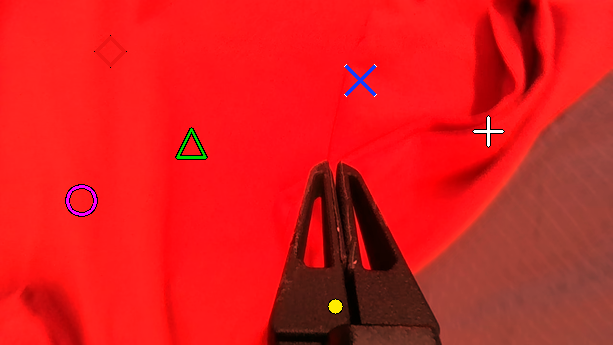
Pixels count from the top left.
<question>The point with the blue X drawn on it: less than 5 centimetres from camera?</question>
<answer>no</answer>
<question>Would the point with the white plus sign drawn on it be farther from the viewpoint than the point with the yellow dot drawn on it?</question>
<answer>yes</answer>
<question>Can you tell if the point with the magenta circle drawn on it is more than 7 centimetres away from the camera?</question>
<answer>yes</answer>
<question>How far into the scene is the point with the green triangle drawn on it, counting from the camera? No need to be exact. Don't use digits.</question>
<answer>thirteen centimetres</answer>
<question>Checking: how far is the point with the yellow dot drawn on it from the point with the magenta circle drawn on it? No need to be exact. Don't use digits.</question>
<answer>twelve centimetres</answer>
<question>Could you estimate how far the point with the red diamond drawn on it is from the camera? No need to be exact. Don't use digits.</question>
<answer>thirteen centimetres</answer>
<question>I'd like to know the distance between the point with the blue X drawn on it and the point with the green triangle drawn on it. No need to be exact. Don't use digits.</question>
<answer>eight centimetres</answer>
